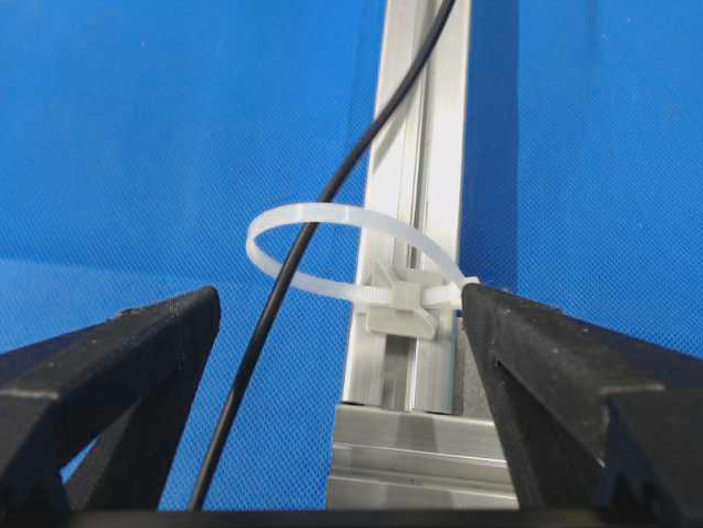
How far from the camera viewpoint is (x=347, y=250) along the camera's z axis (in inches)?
9.47

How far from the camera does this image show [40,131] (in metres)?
0.263

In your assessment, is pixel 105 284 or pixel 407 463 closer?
pixel 407 463

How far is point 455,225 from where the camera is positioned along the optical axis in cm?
21.1

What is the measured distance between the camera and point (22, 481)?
71 mm

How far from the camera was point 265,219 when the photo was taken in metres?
0.159

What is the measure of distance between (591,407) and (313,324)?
14.8cm

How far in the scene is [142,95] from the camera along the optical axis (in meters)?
0.270

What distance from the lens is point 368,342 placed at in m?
0.195

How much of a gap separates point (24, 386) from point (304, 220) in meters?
0.081

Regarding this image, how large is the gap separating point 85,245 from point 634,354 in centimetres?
19.4

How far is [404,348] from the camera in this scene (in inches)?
7.71

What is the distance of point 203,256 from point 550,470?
0.498ft

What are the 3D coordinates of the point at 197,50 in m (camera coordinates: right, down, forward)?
(-0.059, -0.083, 0.279)

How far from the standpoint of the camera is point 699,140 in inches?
10.26

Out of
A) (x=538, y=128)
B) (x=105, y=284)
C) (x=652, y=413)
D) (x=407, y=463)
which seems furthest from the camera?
(x=538, y=128)

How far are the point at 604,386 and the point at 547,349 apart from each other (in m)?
0.018

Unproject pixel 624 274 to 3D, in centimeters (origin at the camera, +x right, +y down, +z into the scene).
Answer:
(9.0, 0.3, 23.6)

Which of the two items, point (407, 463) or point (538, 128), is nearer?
point (407, 463)

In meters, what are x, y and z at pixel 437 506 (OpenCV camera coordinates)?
(0.021, 0.060, 0.178)

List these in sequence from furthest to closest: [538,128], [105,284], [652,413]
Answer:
[538,128] → [105,284] → [652,413]

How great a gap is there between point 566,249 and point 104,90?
0.177 m

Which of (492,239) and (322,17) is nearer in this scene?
(492,239)
